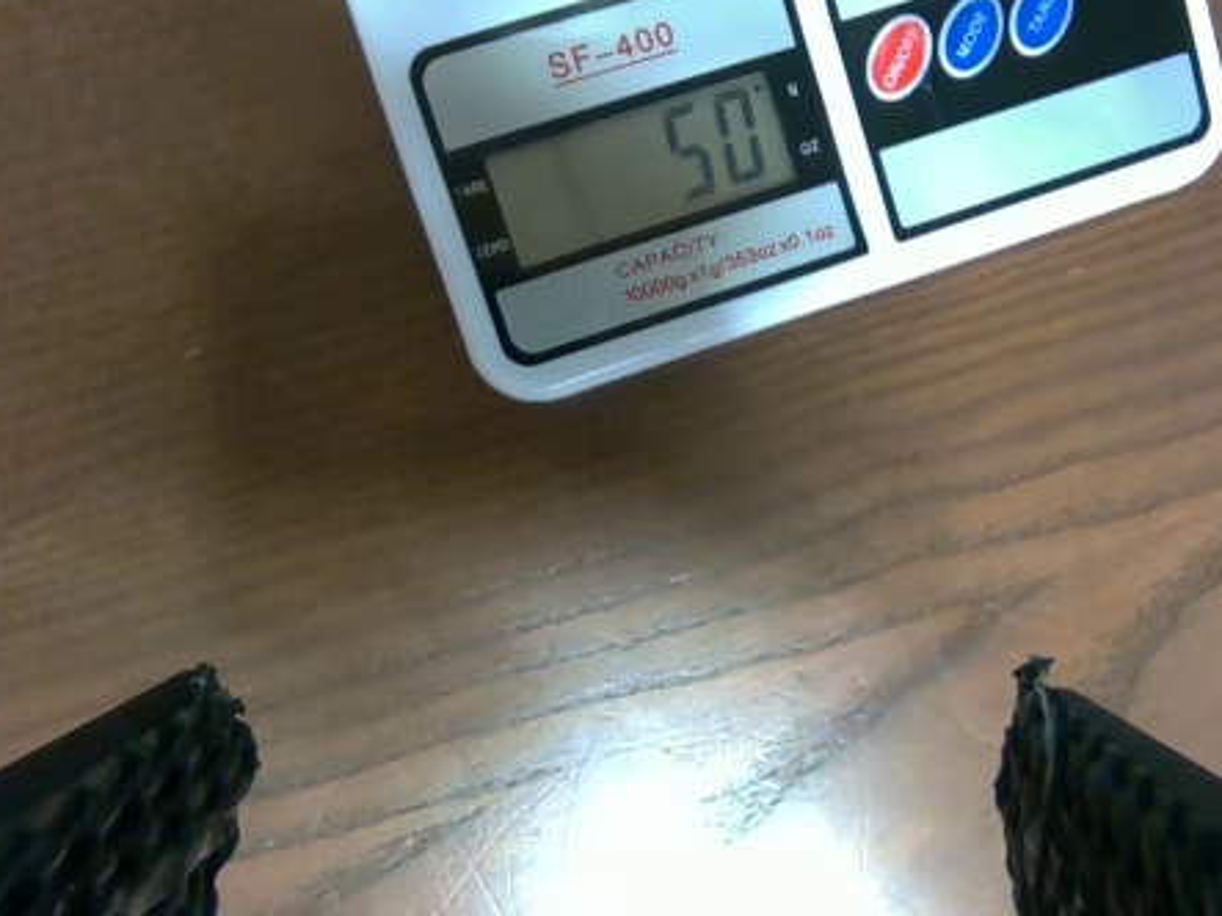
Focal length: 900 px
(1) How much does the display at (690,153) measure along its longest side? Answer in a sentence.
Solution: I'd say 5.1 cm.
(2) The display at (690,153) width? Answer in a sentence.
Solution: It's about 1.9 cm across.
